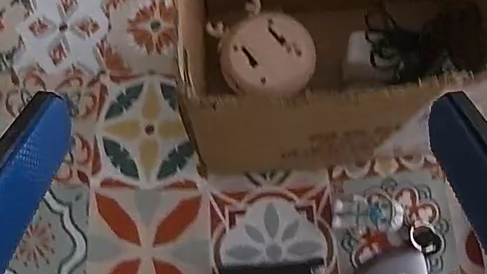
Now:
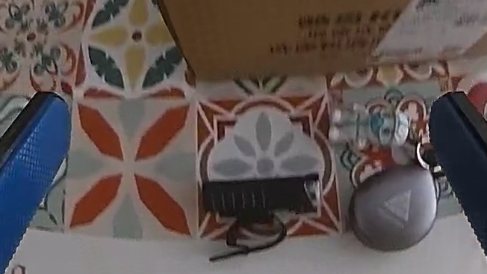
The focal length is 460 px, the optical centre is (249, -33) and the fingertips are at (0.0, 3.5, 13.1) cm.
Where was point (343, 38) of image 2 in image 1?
[347, 144]
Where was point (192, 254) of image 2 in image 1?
out of view
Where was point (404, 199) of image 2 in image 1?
out of view
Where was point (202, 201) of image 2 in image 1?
out of view
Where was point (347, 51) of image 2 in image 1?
[349, 151]
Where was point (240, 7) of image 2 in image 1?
[260, 131]
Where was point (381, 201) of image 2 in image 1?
out of view
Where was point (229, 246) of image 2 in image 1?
out of view
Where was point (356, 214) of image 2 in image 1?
out of view
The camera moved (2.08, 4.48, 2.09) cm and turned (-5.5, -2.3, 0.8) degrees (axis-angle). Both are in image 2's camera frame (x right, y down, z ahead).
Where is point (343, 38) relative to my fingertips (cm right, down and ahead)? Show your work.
Match in image 1: (347, 144)
Lens distortion: too large to triangulate
Depth by eye: about 25.8 cm
Right of the camera = (x - centre x) * depth / focal length = (343 - 249) * 25.8 / 460 = 5.3 cm
Down from the camera = (y - centre y) * depth / focal length = (38 - (-33)) * 25.8 / 460 = 4.0 cm
Offset = (right, down, depth) - fingertips = (5.3, 4.0, 25.8) - (0.0, 3.5, 13.1) = (5.3, 0.5, 12.7) cm
Between the fingers? no
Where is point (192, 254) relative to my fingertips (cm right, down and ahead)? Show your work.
Match in image 1: out of view, so can't triangulate
Depth by eye: about 24.9 cm
Right of the camera: about -3.6 cm
Down from the camera: about 18.1 cm
Offset = (right, down, depth) - fingertips = (-3.6, 18.1, 24.9) - (0.0, 3.5, 13.1) = (-3.6, 14.6, 11.8) cm
Between the fingers? no
